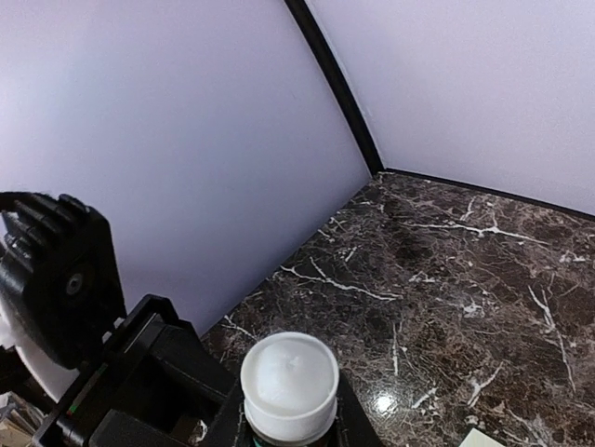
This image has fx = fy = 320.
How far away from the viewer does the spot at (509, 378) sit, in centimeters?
29.2 cm or so.
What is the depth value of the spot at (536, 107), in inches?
The depth is 14.5 in.
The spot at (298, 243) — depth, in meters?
0.765 m, roughly.
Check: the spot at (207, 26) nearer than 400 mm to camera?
No.
